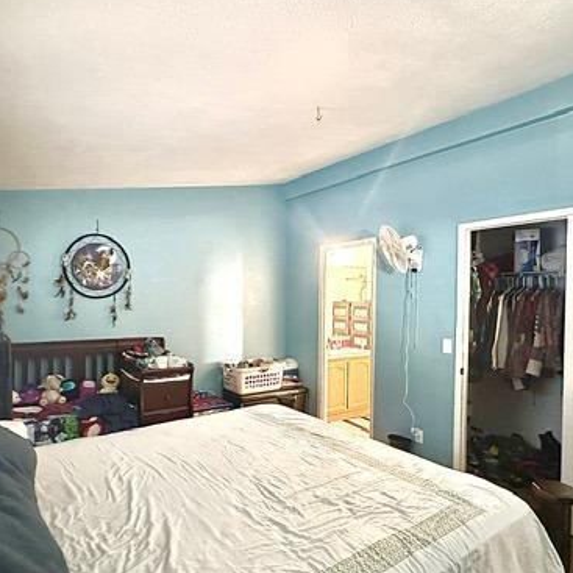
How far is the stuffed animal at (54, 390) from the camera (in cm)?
361.1
